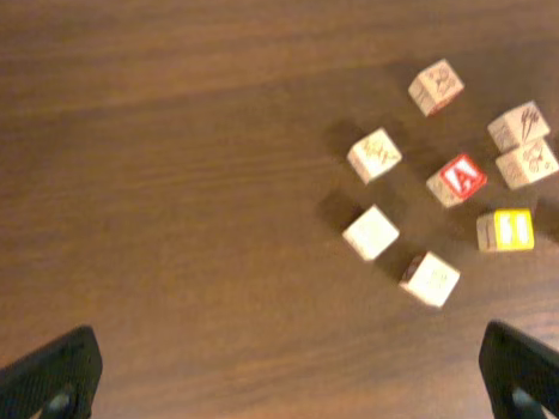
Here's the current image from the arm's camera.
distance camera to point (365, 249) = 0.303 m
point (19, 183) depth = 0.350 m
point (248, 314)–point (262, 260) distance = 0.046 m
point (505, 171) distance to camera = 0.334 m
